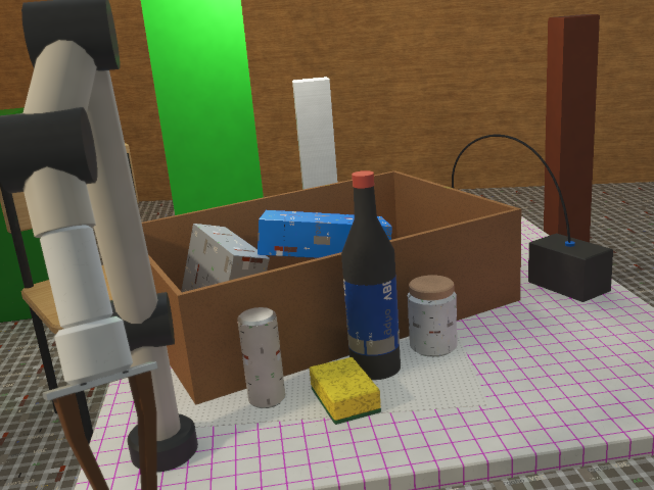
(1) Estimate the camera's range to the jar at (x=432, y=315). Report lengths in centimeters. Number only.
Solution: 103.2
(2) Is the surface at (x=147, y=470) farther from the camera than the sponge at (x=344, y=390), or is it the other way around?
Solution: sponge at (x=344, y=390)
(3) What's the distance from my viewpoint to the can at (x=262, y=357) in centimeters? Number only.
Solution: 93.2
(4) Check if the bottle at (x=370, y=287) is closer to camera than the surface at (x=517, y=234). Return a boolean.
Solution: true
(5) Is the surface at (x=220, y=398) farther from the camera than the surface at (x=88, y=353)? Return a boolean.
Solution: true
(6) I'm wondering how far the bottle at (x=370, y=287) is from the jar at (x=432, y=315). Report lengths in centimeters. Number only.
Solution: 12.9
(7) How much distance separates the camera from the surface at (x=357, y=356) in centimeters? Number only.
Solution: 101.0
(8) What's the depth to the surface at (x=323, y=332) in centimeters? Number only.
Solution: 105.3
